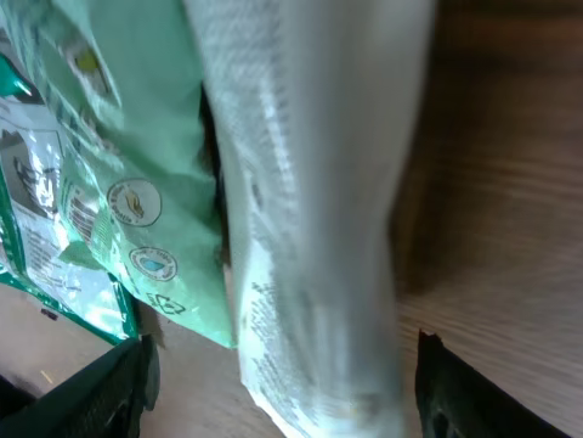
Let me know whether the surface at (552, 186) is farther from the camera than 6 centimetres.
Yes.
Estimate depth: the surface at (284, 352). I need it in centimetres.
Depth: 8.3 centimetres.
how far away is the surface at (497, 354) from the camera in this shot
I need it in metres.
The surface at (497, 354) sits about 0.106 metres away.
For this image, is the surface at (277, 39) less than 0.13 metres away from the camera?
Yes.
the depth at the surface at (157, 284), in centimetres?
Its depth is about 10.8 centimetres.
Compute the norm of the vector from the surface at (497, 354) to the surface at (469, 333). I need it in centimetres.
Approximately 0.8 centimetres.
